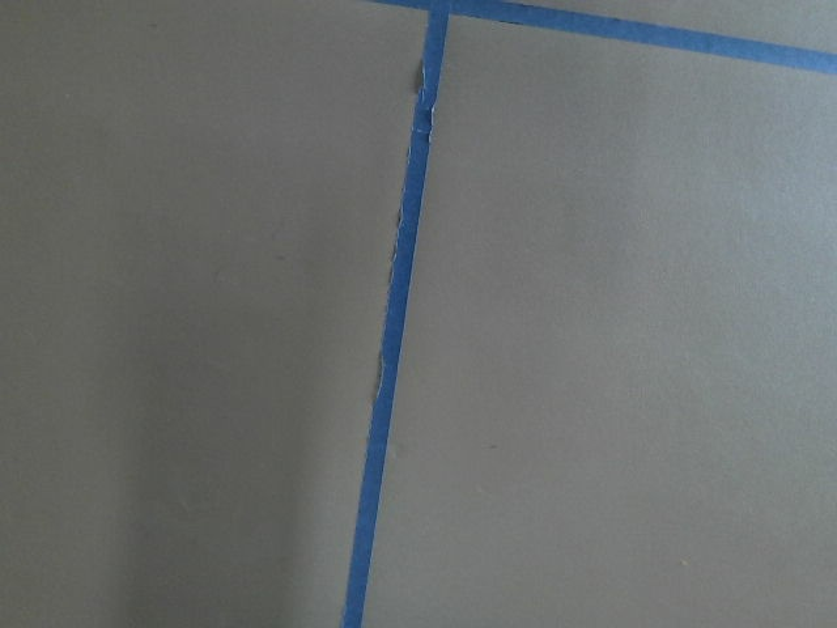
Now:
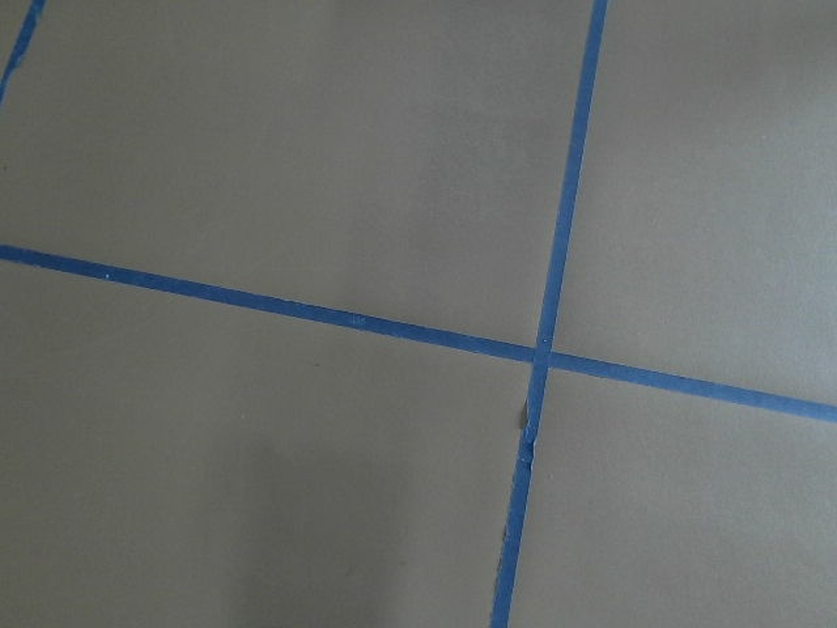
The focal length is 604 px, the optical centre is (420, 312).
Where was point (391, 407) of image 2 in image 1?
[253, 74]
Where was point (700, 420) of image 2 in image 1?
[636, 72]
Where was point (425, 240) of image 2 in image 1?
out of view
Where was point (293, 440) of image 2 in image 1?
[134, 120]
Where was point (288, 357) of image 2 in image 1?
[115, 17]
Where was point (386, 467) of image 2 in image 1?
[252, 148]
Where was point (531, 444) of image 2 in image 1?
[429, 111]
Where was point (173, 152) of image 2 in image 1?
out of view
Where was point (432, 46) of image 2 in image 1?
out of view
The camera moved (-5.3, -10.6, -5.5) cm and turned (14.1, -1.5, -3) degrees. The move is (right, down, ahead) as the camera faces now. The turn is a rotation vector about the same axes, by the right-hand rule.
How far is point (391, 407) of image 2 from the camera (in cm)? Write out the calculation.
Match in image 1: (253, 74)
Lens distortion: small
Without the rotation = (253, 74) rotated by (-14.1, 1.5, 3) degrees = (288, 227)
Parallax in y = 227 − 407 = -180 px
Pixels from centre = 227 − 312 = -85 px
Depth = (focal length × move down − pixels from centre × move ahead) / parallax = (604 × (-10.6) − (-85) × (-5.5)) / (-180) = (-6402.4 − 467.5) / (-180) = -6869.9 / (-180) = 38.2 cm
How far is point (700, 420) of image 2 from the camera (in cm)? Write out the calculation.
Match in image 1: (636, 72)
Lens distortion: small
Without the rotation = (636, 72) rotated by (-14.1, 1.5, 3) degrees = (648, 241)
Parallax in y = 241 − 420 = -179 px
Pixels from centre = 241 − 312 = -71 px
Depth = (focal length × move down − pixels from centre × move ahead) / parallax = (604 × (-10.6) − (-71) × (-5.5)) / (-179) = (-6402.4 − 390.5) / (-179) = -6792.9 / (-179) = 37.9 cm
